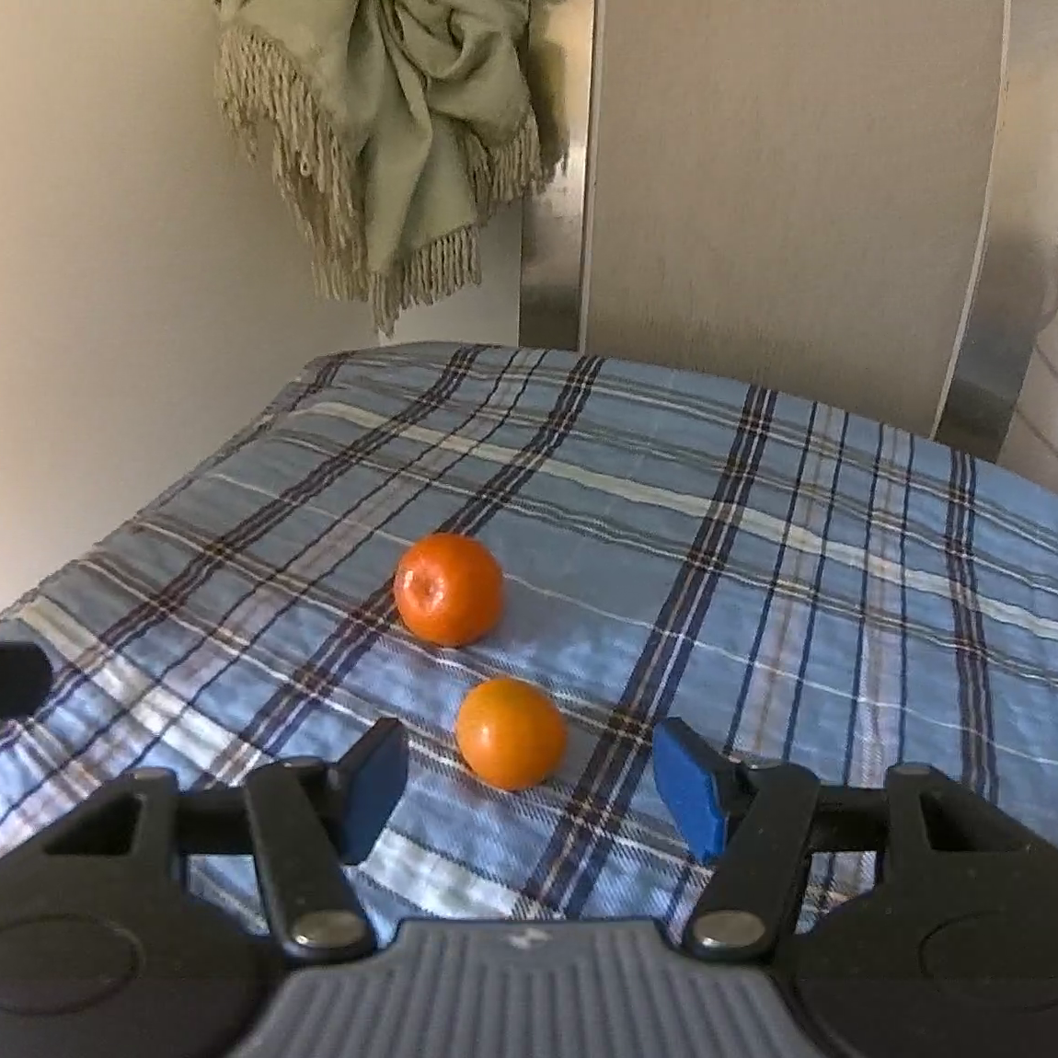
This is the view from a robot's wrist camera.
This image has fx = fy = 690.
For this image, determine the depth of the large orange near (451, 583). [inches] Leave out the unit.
9.0
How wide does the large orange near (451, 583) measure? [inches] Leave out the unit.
1.5
